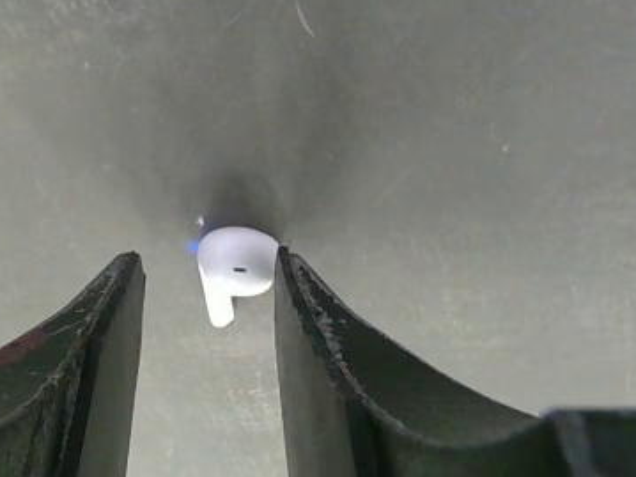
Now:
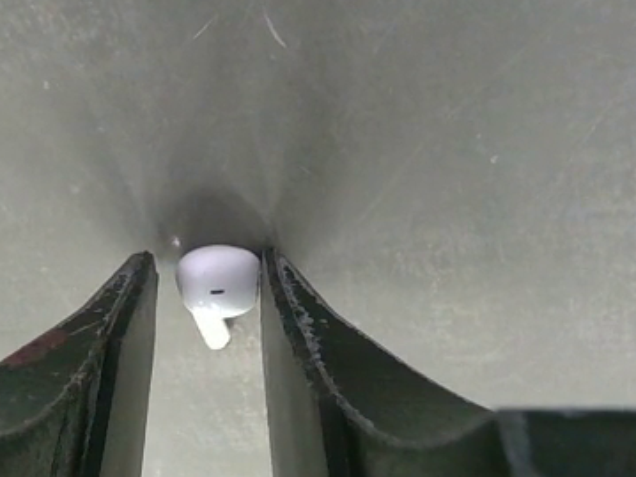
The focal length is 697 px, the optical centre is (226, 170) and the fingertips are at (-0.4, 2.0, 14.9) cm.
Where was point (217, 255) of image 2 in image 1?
[238, 236]
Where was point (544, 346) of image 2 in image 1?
[548, 333]
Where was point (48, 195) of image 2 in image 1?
[81, 172]
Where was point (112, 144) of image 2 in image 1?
[145, 124]
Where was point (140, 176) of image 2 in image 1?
[170, 156]
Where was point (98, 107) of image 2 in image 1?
[134, 88]
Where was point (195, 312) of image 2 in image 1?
[209, 293]
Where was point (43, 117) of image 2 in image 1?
[81, 97]
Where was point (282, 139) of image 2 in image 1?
[306, 124]
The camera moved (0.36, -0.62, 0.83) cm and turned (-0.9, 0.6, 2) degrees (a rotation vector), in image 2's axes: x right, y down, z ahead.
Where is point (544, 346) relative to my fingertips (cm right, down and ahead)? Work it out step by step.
In image 1: (548, 333)
Lens distortion: small
Corrected for the turn = (548, 333) rotated by (0.9, -0.6, -2) degrees = (543, 310)
Shift in y = 310 - 346 = -36 px
Pixels from centre = 310 - 170 = 140 px
Depth = (focal length * move down - pixels from centre * move ahead) / shift = (697 * (-0.62) - 140 * 0.83) / (-36) = (-432.14 - 116.2) / (-36) = -548.34 / (-36) = 15.2 cm
Right of the camera = (x - centre x) * depth / focal length = (544 - 226) * 15.2 / 697 = 6.9 cm
Down from the camera = (y - centre y) * depth / focal length = (346 - 170) * 15.2 / 697 = 3.8 cm
Offset = (right, down, depth) - fingertips = (6.9, 3.8, 15.2) - (-0.4, 2.0, 14.9) = (7.3, 1.8, 0.3) cm
Between the fingers? no
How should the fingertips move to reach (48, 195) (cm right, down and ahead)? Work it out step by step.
In image 1: (81, 172)
Lens distortion: small
Corrected for the turn = (81, 172) rotated by (0.9, -0.6, -2) degrees = (73, 166)
Shift in y = 166 - 195 = -29 px
Pixels from centre = 166 - 170 = -4 px
Depth = (focal length * move down - pixels from centre * move ahead) / shift = (697 * (-0.62) - (-4) * 0.83) / (-29) = (-432.14 - (-3.32)) / (-29) = -428.82 / (-29) = 14.8 cm
Right of the camera = (x - centre x) * depth / focal length = (48 - 226) * 14.8 / 697 = -3.8 cm
Down from the camera = (y - centre y) * depth / focal length = (195 - 170) * 14.8 / 697 = 0.5 cm
Offset = (right, down, depth) - fingertips = (-3.8, 0.5, 14.8) - (-0.4, 2.0, 14.9) = (-3.4, -1.5, -0.1) cm
Between the fingers? maybe
